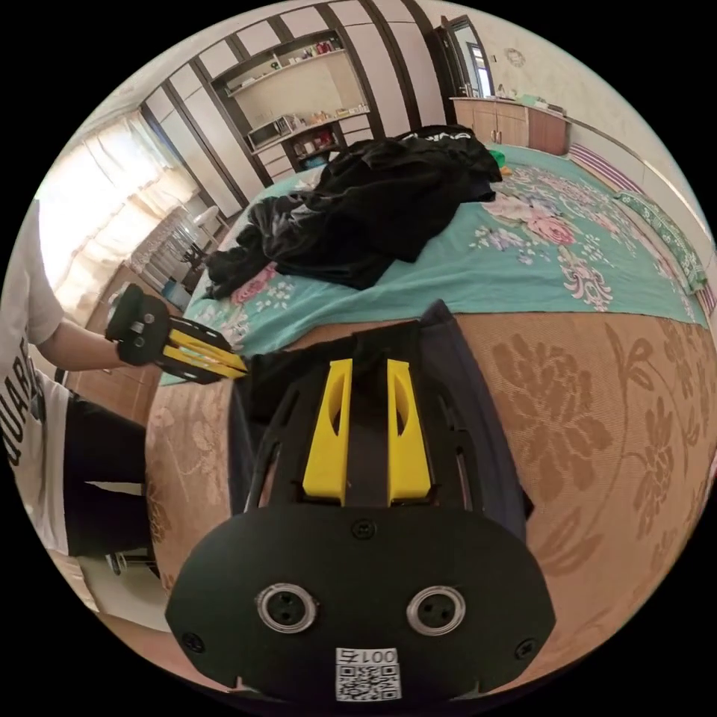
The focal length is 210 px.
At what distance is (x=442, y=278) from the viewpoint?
0.275m

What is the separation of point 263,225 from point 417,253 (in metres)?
0.305

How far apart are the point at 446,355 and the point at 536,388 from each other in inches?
4.77

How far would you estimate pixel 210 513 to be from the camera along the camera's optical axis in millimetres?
227

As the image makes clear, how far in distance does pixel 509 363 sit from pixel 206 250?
331.4 centimetres

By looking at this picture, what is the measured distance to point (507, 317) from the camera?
0.785 ft

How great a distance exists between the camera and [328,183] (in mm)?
445

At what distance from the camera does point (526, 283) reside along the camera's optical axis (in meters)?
0.241

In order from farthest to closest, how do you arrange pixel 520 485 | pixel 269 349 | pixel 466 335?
pixel 269 349
pixel 466 335
pixel 520 485

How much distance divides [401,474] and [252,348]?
330mm

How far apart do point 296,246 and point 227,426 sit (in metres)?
0.306

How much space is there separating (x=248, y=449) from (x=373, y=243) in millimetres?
361

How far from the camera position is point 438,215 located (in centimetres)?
31.8

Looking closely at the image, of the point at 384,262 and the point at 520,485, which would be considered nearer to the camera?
the point at 520,485

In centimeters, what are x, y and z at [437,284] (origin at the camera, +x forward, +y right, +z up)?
(27.5, 10.9, 11.5)

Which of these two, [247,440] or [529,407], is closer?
[529,407]

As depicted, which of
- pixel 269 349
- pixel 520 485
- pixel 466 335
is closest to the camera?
pixel 520 485

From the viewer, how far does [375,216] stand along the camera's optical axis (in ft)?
0.891

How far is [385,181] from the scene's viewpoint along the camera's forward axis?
0.876ft

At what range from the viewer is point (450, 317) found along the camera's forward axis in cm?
25.5

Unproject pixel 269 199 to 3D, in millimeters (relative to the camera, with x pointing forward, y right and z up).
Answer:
(338, -195, 350)

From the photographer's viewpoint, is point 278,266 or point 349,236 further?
point 278,266

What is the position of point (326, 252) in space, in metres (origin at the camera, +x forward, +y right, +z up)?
(0.307, -0.055, 0.182)
